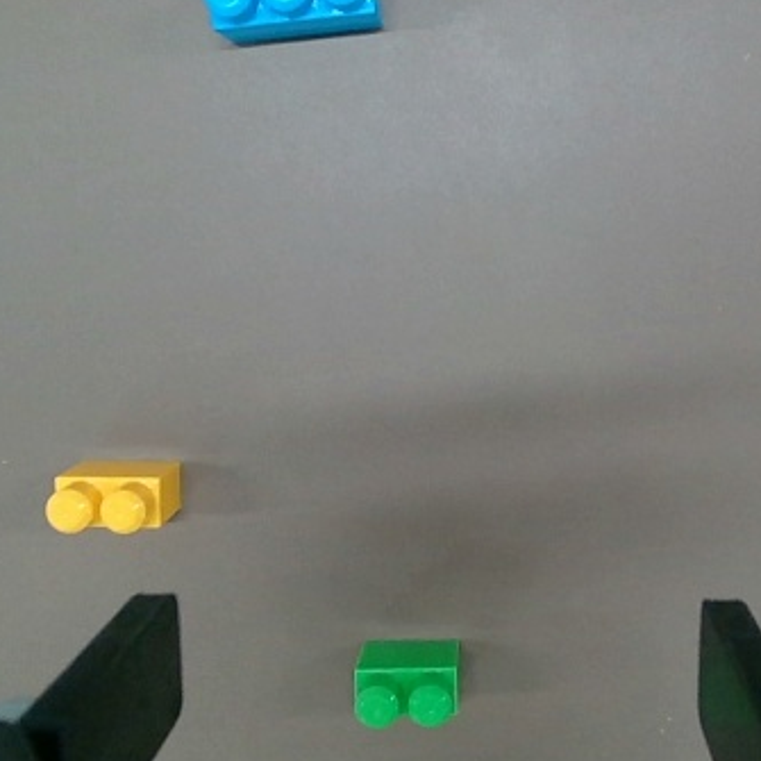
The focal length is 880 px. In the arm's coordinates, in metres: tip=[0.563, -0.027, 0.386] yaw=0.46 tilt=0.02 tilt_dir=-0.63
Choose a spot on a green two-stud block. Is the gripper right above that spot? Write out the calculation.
Green two-stud block: pixel (405, 673)
Going straight down, the gripper lands at: (479, 319)
Offset right in the image ≈ -0.050 m
Offset up in the image ≈ -0.212 m
Image right, in the arm's axes = (cos(yaw), sin(yaw)) = (cos(0.46), sin(0.46)) = (0.896, 0.444)
Image up, in the arm's axes = (-sin(yaw), cos(yaw)) = (-0.444, 0.896)
Move = offset right · image right + offset up · image up = -0.050 · (0.896, 0.444) + (-0.212) · (-0.444, 0.896) = (0.049, -0.212) m
Goal = tip + move = (0.563, -0.027) + (0.049, -0.212) = (0.612, -0.239) m
Distance to move = √(0.049² + (-0.212)²) = 0.218 m
Lined up (within 0.02 m)? 0.218 ≥ 0.02, so no
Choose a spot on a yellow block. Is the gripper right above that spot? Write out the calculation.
Yellow block: pixel (121, 496)
Going straight down, the gripper lands at: (479, 319)
Offset right in the image ≈ -0.209 m
Offset up in the image ≈ -0.091 m
Image right, in the arm's axes = (cos(yaw), sin(yaw)) = (cos(0.46), sin(0.46)) = (0.896, 0.444)
Image up, in the arm's axes = (-sin(yaw), cos(yaw)) = (-0.444, 0.896)
Move = offset right · image right + offset up · image up = -0.209 · (0.896, 0.444) + (-0.091) · (-0.444, 0.896) = (-0.147, -0.174) m
Goal = tip + move = (0.563, -0.027) + (-0.147, -0.174) = (0.416, -0.201) m
Distance to move = √((-0.147)² + (-0.174)²) = 0.228 m
Lined up (within 0.02 m)? 0.228 ≥ 0.02, so no
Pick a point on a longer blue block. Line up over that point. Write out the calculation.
Longer blue block: pixel (282, 1)
Going straight down, the gripper lands at: (479, 319)
Offset right in the image ≈ -0.104 m
Offset up in the image ≈ 0.188 m
Image right, in the arm's axes = (cos(yaw), sin(yaw)) = (cos(0.46), sin(0.46)) = (0.896, 0.444)
Image up, in the arm's axes = (-sin(yaw), cos(yaw)) = (-0.444, 0.896)
Move = offset right · image right + offset up · image up = -0.104 · (0.896, 0.444) + 0.188 · (-0.444, 0.896) = (-0.177, 0.122) m
Goal = tip + move = (0.563, -0.027) + (-0.177, 0.122) = (0.386, 0.095) m
Distance to move = √((-0.177)² + 0.122²) = 0.215 m
Lined up before moving (within 0.02 m)? 0.215 ≥ 0.02, so no
